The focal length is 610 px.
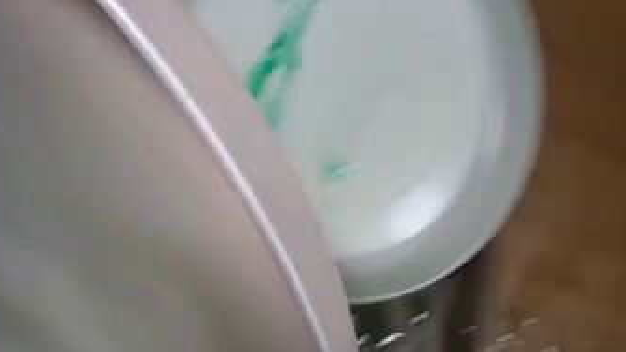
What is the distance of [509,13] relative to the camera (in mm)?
289

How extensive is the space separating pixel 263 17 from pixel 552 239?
19.9 cm

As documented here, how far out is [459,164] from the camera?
0.294 metres

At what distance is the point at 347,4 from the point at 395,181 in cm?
8.4

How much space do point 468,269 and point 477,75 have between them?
9.8 cm

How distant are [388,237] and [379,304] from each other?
31 mm

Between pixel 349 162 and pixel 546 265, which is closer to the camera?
pixel 349 162

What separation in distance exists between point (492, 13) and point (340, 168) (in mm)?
110

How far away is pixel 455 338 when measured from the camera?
0.295 meters

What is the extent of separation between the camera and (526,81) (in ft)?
0.954

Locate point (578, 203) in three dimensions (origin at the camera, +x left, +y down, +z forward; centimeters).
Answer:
(-15.5, 1.6, 34.1)

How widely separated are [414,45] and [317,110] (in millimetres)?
60

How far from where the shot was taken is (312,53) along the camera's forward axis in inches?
10.51

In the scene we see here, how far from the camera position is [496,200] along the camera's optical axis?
286mm

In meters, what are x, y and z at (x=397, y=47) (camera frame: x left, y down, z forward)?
(-0.041, -0.061, 0.284)

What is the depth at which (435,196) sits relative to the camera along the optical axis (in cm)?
28.9

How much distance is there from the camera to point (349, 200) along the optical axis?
275 mm

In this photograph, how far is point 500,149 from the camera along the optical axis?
0.293 m

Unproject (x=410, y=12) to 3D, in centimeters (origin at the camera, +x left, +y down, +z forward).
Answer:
(-4.7, -7.8, 28.5)

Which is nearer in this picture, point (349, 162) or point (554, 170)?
point (349, 162)
